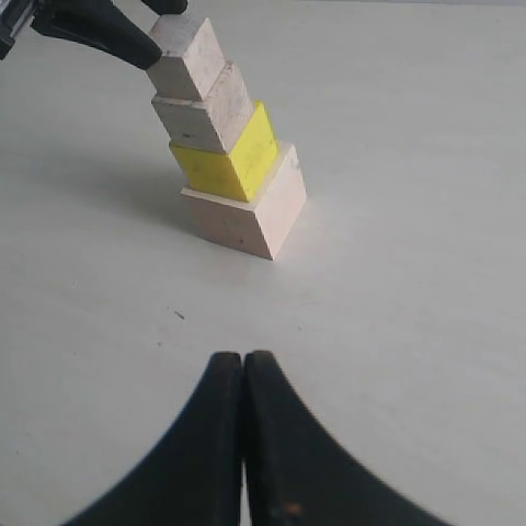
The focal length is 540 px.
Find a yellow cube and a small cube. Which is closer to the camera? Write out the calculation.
Yellow cube: at (231, 175), depth ≈ 43.7 cm
Small cube: at (192, 63), depth ≈ 35.9 cm
Depths: 35.9 < 43.7
Answer: small cube
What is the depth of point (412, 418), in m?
0.409
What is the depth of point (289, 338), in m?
0.472
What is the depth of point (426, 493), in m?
0.379
